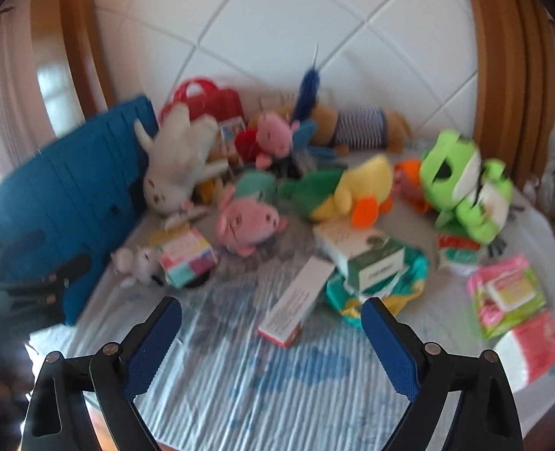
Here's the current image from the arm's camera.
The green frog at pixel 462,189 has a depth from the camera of 11.4 inches.
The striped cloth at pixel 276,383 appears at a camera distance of 9.1 inches.
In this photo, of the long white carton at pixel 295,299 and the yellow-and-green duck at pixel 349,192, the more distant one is the yellow-and-green duck.
